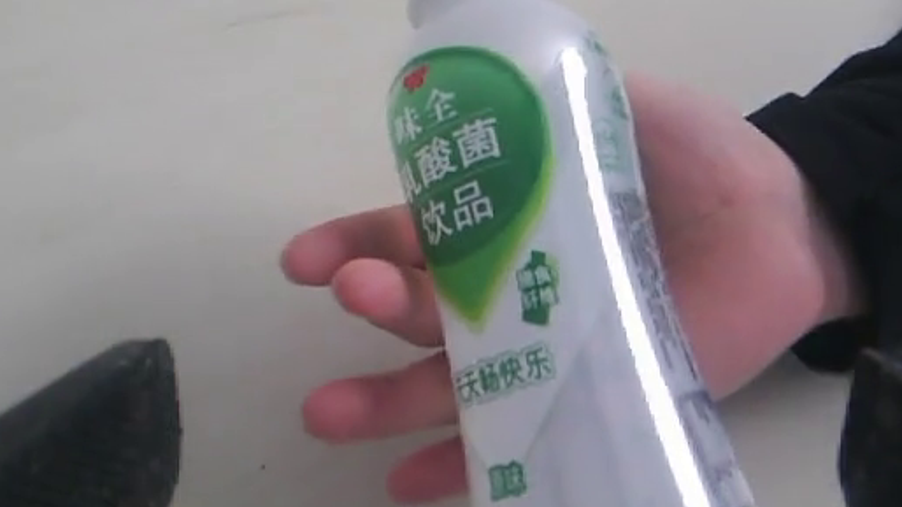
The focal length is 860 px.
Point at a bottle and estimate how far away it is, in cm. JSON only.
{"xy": [613, 506], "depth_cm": 16.0}
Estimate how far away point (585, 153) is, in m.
0.182
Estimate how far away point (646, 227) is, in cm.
18.9
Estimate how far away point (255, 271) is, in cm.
29.7
